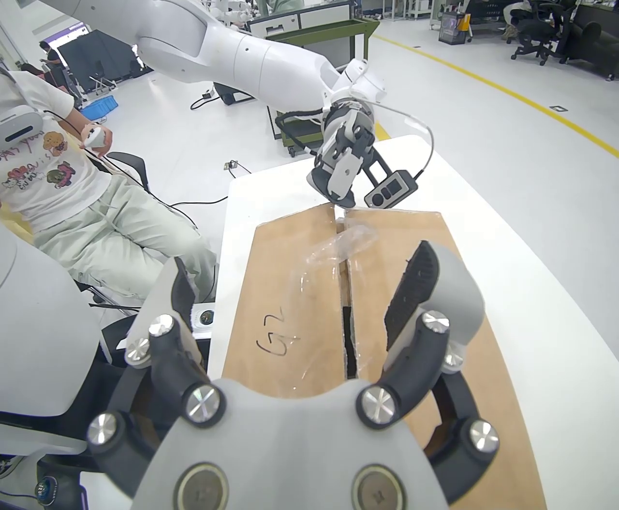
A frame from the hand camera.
(1) Compute the depth of point (264, 474) in camera coordinates. Measure in centimeters.
Solution: 4.8
(2) Next, the distance between point (297, 226) and point (81, 271). Measure in centimeters.
Solution: 77.6
(3) Can you tell if point (151, 156) is closer to the camera than point (509, 348)? True or false?
Solution: false
(4) Which has more distance from the camera: point (527, 205) or point (264, 256)?
Solution: point (527, 205)
(5) I'd like to know how much farther point (81, 271) is than point (297, 226) from where the camera is. Measure in centimeters.
Solution: 39.8
